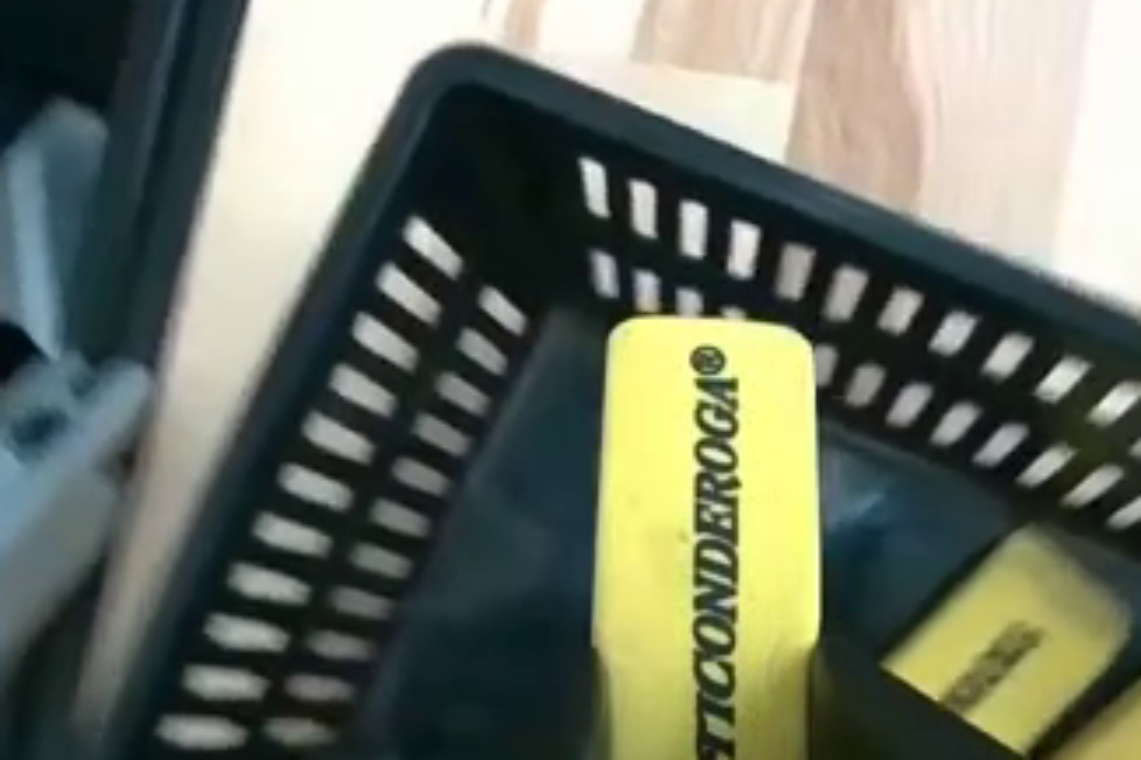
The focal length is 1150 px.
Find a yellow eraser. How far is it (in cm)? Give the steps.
Location: (708, 516)
Endpoints: (596, 619), (817, 619)
Apparent size = 817 - 596 = 221 px
True size ~ 2.0 cm
Depth = focal length * true size / apparent size = 1150 * 2.0 / 221 = 10.4 cm
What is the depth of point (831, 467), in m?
0.18
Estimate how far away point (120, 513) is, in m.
0.19
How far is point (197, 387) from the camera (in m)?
0.19
